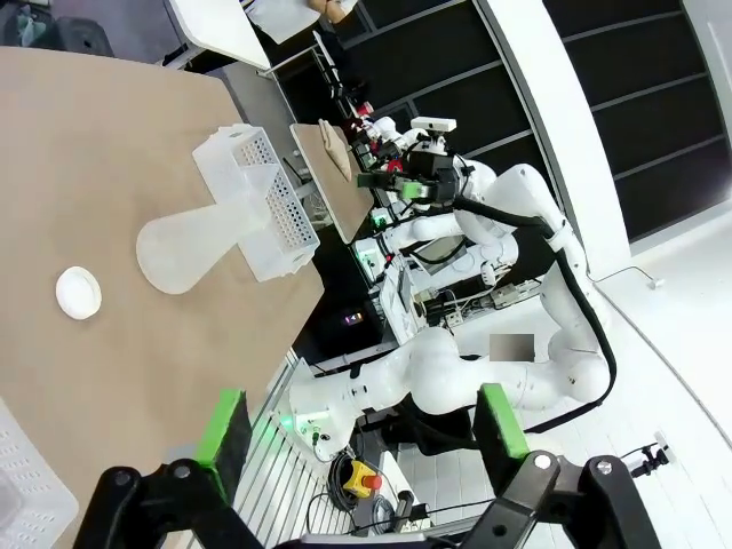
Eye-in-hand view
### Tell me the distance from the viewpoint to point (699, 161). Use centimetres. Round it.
About 407 centimetres from the camera.

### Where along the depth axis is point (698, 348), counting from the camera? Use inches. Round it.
Roughly 106 inches.

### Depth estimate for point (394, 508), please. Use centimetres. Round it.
It's 106 centimetres away.

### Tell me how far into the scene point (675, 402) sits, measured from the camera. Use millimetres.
The camera is 2430 millimetres from point (675, 402).

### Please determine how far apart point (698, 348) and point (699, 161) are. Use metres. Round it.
Looks like 3.05 metres.

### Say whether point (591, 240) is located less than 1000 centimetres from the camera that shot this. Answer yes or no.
Yes

